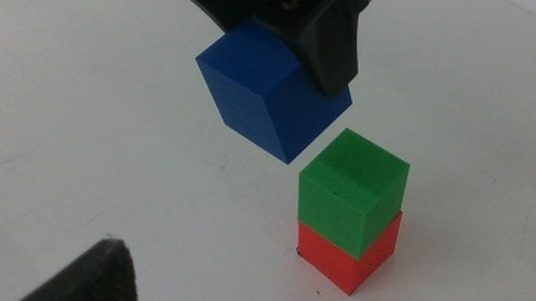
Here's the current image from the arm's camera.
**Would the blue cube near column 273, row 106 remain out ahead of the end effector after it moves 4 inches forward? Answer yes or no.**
yes

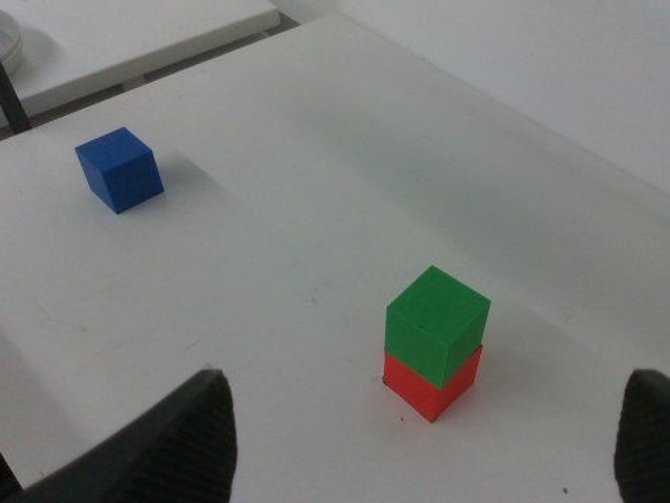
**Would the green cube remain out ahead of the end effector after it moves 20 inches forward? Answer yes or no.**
no

